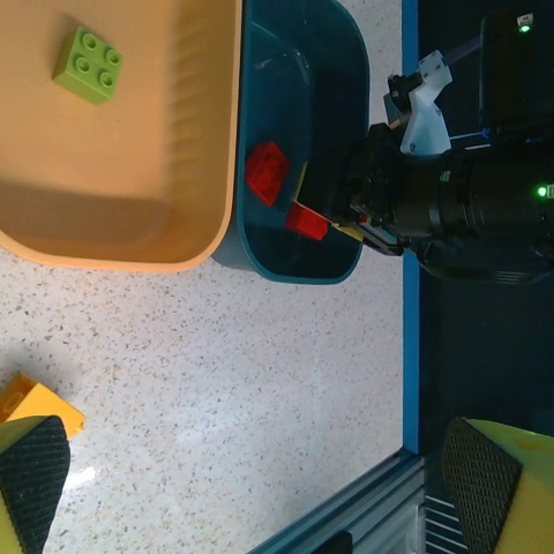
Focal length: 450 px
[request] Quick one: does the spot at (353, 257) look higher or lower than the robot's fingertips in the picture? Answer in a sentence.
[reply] The spot at (353, 257) is higher in the picture.
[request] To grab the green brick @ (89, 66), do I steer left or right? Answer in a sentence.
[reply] Horizontally, the green brick @ (89, 66) is offset from the gripper to the left.
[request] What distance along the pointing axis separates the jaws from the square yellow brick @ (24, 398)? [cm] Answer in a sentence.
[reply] Only counting the approach direction, the square yellow brick @ (24, 398) is forward of the fingertip plane by 12cm.
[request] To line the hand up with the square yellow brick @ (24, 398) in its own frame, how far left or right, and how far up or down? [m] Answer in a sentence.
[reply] The in-plane displacement from the gripper axis to the square yellow brick @ (24, 398) amounts to 0.13m to the left and 0.10m down.
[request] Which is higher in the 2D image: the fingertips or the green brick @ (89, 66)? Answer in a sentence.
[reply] The green brick @ (89, 66) is higher in the 2D image.
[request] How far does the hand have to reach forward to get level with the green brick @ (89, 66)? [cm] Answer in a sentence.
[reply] Projected onto the approach axis, the distance from the fingertips to the green brick @ (89, 66) comes to 23cm.
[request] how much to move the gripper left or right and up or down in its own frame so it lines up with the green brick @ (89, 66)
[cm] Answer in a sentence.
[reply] The alignment correction needed for the green brick @ (89, 66) in the gripper's own frame is 10cm to the left and 6cm up.
